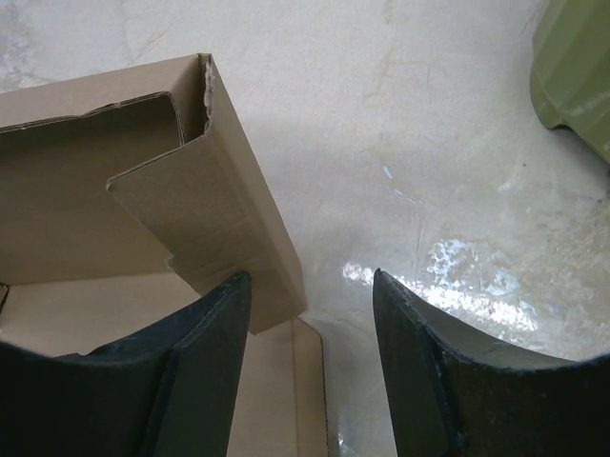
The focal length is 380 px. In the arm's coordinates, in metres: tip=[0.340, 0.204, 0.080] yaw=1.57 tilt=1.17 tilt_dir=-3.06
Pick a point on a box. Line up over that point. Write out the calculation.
Box: at (136, 200)
Where the gripper would land: (330, 298)
Error right in the image ≈ -0.043 m
Error up in the image ≈ 0.016 m
Image right, in the arm's axes = (cos(yaw), sin(yaw)) = (cos(1.57), sin(1.57)) = (0.001, 1.000)
Image up, in the arm's axes = (-sin(yaw), cos(yaw)) = (-1.000, 0.001)
Move = error right * image right + error up * image up = -0.043 * (0.001, 1.000) + 0.016 * (-1.000, 0.001) = (-0.016, -0.043) m
Goal = tip + move = (0.340, 0.204) + (-0.016, -0.043) = (0.324, 0.161) m
Length of the move = sqrt((-0.016)^2 + (-0.043)^2) = 0.046 m
Lined up before moving (within 0.02 m)? 0.046 >= 0.02, so no
